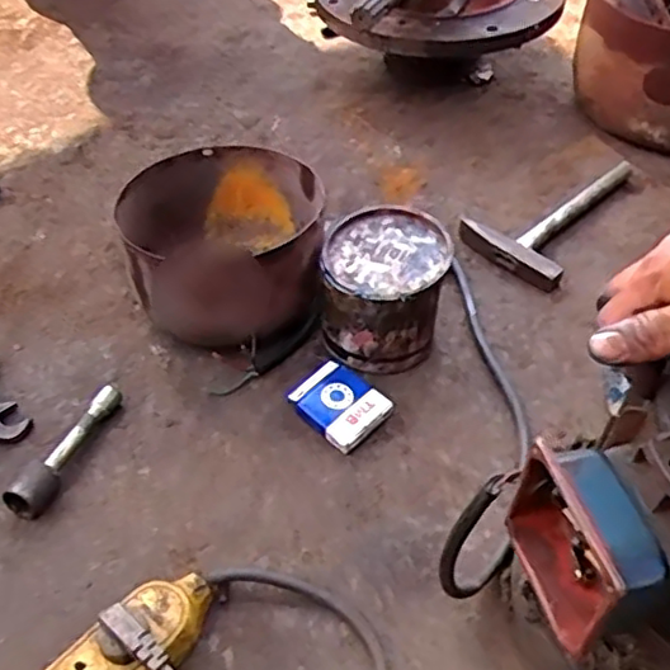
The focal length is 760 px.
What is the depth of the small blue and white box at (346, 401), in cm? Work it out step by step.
Opposite edges: (308, 375), (373, 432)
Real span ≈ 8.1 cm
Apparent span = √((373 − 308)² + (432 − 375)²) = 86 px
Depth = focal length × real span / apparent span = 760 × 8.1 / 86 = 71.6 cm
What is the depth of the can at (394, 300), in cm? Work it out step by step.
Opposite edges: (383, 204), (383, 375)
Real span ≈ 17.1 cm
Apparent span = 375 − 204 = 171 px
Depth = focal length × real span / apparent span = 760 × 17.1 / 171 = 76.0 cm
